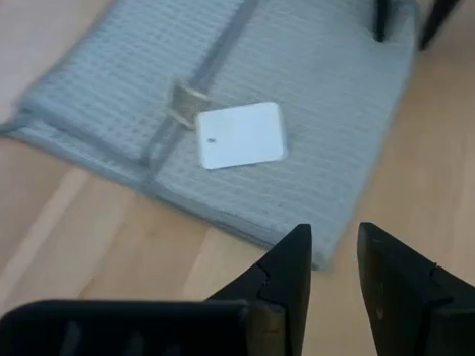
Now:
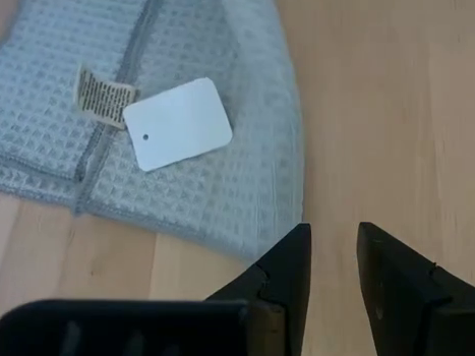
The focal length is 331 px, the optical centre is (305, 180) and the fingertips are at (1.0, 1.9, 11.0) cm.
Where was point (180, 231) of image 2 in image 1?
[229, 218]
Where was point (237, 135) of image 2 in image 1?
[292, 155]
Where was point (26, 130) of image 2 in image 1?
[99, 110]
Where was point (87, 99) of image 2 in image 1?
[174, 101]
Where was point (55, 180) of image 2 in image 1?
[124, 161]
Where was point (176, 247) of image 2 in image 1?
[223, 236]
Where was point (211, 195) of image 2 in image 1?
[260, 195]
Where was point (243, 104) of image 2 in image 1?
[303, 132]
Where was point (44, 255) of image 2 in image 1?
[101, 221]
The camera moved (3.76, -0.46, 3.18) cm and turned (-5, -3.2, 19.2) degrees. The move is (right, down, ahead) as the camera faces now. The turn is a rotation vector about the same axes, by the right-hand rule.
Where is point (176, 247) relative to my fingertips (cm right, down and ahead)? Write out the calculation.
Match in image 1: (223, 236)
Lens distortion: small
Corrected for the turn = (223, 236) rotated by (5, 3.2, -19.2) degrees = (261, 227)
Shift in x = 261 - 176 = 85 px
Pixels from centre = 261 - 305 = -44 px
Depth = (focal length · move right - pixels from centre · move ahead) / shift = (331 · 3.76 - (-44) · 3.18) / 85 = (1244.56 - (-139.92)) / 85 = 1384.48 / 85 = 16.3 cm
Right of the camera = (x - centre x) · depth / focal length = (176 - 305) · 16.3 / 331 = -6.4 cm
Down from the camera = (y - centre y) · depth / focal length = (247 - 180) · 16.3 / 331 = 3.3 cm
Offset = (right, down, depth) - fingertips = (-6.4, 3.3, 16.3) - (1.0, 1.9, 11.0) = (-7.4, 1.4, 5.3) cm
Between the fingers? no
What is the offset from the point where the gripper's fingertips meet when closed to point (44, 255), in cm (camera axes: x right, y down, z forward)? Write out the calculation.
Match in image 1: (101, 221)
Lens distortion: small
Corrected for the turn = (101, 221) rotated by (5, 3.2, -19.2) degrees = (147, 250)
Shift in x = 147 - 44 = 103 px
Pixels from centre = 147 - 305 = -158 px
Depth = (focal length · move right - pixels from centre · move ahead) / shift = (331 · 3.76 - (-158) · 3.18) / 103 = (1244.56 - (-502.44)) / 103 = 1747 / 103 = 17.0 cm
Right of the camera ≈ -13.7 cm
Down from the camera ≈ 3.9 cm
Offset = (right, down, depth) - fingertips = (-13.7, 3.9, 17.0) - (1.0, 1.9, 11.0) = (-14.7, 2.0, 6.0) cm
Between the fingers? no
